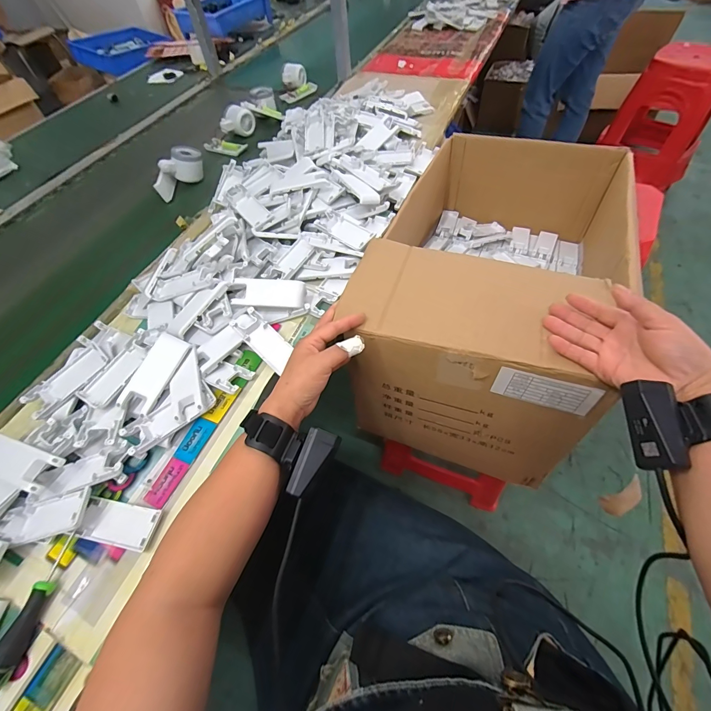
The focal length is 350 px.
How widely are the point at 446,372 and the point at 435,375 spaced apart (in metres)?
0.018

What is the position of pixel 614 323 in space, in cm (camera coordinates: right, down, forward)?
(27.1, -3.4, 36.9)

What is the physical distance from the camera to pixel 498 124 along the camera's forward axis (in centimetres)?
228.2

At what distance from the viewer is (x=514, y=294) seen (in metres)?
0.448

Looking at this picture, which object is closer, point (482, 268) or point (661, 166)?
point (482, 268)

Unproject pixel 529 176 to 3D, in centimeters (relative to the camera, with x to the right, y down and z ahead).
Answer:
(37.0, -38.1, 75.2)

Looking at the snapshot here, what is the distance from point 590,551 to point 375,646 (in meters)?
0.916

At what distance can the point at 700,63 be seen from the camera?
1.345m

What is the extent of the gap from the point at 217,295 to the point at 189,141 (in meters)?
0.697

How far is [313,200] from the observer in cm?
61.0

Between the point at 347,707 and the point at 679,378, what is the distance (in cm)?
36.7

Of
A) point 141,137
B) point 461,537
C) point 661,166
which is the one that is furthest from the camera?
point 661,166

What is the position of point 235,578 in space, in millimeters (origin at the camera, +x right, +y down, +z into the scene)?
(-109, 203, 322)

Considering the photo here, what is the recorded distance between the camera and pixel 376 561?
46.3 cm

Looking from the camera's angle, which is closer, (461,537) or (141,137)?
(461,537)

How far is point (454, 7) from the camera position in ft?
3.984

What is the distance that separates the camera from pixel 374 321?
43.5cm

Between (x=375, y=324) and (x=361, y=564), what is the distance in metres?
0.315

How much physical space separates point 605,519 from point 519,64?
2.508m

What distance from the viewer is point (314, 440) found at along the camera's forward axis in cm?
35.6

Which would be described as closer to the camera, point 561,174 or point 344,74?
point 561,174

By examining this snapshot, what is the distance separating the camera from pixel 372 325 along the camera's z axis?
1.414ft

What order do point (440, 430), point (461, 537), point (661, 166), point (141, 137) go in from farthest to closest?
1. point (661, 166)
2. point (141, 137)
3. point (440, 430)
4. point (461, 537)
